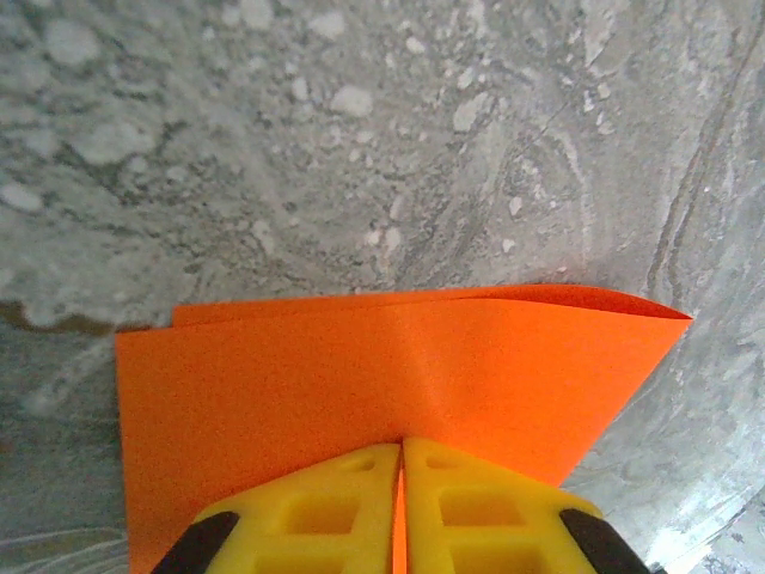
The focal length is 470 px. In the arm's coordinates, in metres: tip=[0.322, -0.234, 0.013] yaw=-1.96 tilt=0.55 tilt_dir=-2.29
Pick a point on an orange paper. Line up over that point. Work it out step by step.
Orange paper: at (359, 371)
Spot straight below the gripper: (394, 463)
Error right in the picture ≈ -0.007 m
Error up in the picture ≈ 0.031 m
Picture right, in the arm's axes = (cos(yaw), sin(yaw)) = (cos(-1.96), sin(-1.96)) = (-0.379, -0.925)
Picture up, in the arm's axes = (-sin(yaw), cos(yaw)) = (0.925, -0.379)
Move = error right · picture right + error up · picture up = -0.007 · (-0.379, -0.925) + 0.031 · (0.925, -0.379) = (0.031, -0.005) m
Target = tip + move = (0.322, -0.234) + (0.031, -0.005) = (0.353, -0.239) m
Distance to move = √(0.031² + (-0.005)²) = 0.031 m
Lined up before the move (within 0.02 m)? 0.031 ≥ 0.02, so no
